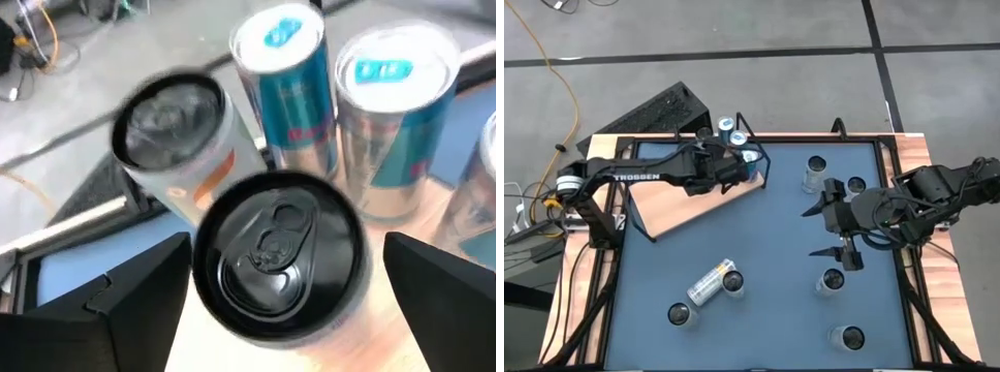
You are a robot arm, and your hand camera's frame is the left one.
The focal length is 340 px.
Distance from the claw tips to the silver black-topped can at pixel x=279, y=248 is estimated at 0.1 inches.
